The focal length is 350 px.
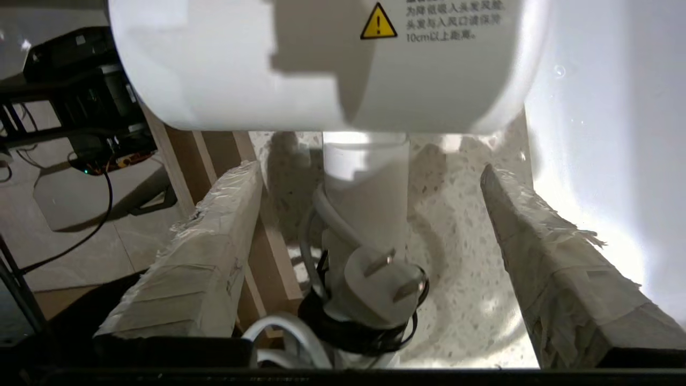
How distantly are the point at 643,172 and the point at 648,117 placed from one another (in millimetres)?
44

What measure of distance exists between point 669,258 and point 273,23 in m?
0.366

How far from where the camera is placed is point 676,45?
0.251 metres

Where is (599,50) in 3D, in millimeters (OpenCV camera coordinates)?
(195, -109, 257)

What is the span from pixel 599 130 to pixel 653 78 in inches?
1.99

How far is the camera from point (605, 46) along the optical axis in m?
0.257

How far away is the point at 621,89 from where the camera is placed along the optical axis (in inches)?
10.35

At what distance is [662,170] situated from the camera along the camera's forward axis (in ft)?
0.894

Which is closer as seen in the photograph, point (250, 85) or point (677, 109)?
point (250, 85)

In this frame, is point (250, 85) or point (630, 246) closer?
point (250, 85)

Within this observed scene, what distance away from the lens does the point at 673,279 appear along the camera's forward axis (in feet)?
0.947

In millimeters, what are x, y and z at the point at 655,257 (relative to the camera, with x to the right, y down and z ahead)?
(266, 55, 288)

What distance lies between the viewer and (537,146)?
0.271 meters

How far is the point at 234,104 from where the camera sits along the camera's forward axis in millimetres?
116

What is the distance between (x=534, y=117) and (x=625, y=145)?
0.264 feet

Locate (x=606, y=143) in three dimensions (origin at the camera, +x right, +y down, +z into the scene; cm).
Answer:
(21.2, -4.0, 27.3)

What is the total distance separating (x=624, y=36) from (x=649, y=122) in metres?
0.070

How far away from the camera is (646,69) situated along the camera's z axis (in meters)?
0.257

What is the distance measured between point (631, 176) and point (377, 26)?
0.293 meters

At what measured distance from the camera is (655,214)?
280 millimetres
